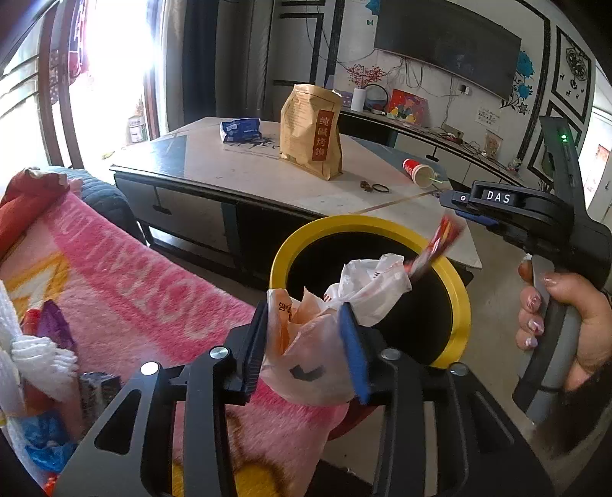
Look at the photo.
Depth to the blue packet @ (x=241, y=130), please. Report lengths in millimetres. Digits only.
800
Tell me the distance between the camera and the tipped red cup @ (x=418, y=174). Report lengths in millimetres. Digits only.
663
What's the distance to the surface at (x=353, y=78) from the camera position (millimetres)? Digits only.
1546
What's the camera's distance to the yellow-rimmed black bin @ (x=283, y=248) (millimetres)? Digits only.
301
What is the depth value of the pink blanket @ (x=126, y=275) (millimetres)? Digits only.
180
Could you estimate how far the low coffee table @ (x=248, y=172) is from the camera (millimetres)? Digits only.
624
